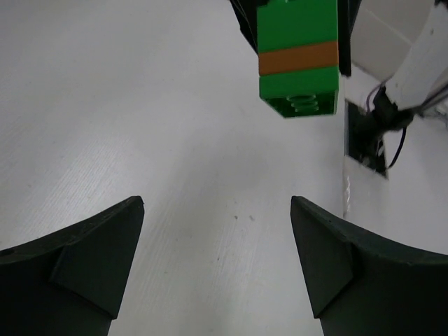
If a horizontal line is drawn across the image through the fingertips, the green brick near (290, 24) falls above it.
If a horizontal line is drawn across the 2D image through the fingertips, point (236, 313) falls below it.
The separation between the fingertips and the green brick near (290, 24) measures 9.1 cm.
